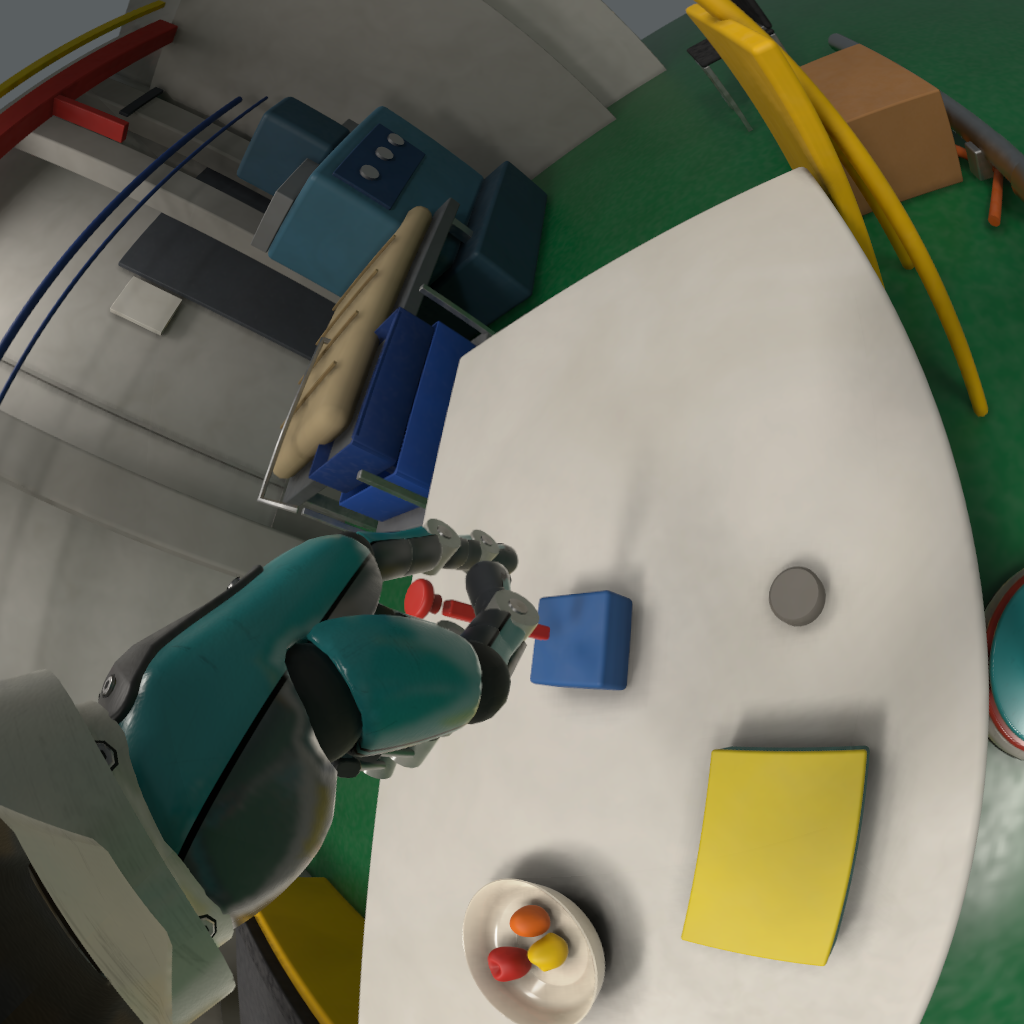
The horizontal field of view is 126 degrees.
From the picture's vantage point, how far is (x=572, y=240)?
8.071ft

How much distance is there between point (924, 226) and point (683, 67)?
9.982 ft

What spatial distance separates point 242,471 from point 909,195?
4.00 m

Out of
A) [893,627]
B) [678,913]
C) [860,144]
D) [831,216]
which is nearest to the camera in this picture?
[893,627]

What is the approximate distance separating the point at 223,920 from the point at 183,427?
3.60m

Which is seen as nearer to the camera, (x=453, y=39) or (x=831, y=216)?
(x=831, y=216)

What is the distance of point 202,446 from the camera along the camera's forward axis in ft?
9.20

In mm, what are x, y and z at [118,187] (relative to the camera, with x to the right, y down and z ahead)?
(-2969, -2449, 1989)

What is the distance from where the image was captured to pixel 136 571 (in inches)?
91.93

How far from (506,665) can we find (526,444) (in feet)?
2.19

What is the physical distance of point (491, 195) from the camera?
2554mm

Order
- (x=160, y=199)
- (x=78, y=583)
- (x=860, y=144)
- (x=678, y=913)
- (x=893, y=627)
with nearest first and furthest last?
(x=893, y=627)
(x=678, y=913)
(x=860, y=144)
(x=78, y=583)
(x=160, y=199)

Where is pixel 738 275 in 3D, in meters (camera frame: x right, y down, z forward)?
(0.303, -0.316, 0.518)

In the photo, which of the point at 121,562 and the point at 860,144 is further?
the point at 121,562

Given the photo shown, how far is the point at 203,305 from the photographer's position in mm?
2860

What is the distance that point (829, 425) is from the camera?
0.38 metres

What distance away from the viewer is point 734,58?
451 millimetres

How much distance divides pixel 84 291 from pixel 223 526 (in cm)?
228.9

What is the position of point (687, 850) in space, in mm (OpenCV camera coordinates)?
(161, 311, 329)

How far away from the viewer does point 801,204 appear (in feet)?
1.51

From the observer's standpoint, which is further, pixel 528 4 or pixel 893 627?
pixel 528 4

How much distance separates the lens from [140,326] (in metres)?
2.51

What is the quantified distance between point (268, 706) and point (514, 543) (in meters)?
0.63
